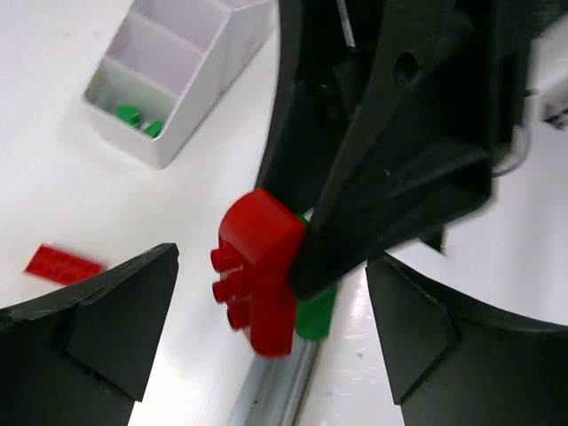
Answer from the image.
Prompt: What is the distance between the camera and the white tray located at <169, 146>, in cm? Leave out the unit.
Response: 40.5

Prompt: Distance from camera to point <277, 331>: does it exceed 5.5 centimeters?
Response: Yes

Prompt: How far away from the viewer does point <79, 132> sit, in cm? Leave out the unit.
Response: 41.8

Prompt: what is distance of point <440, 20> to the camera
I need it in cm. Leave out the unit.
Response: 8.3

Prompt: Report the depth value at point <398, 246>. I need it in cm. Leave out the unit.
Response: 13.0

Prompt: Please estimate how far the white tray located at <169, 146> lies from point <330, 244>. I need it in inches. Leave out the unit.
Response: 13.3

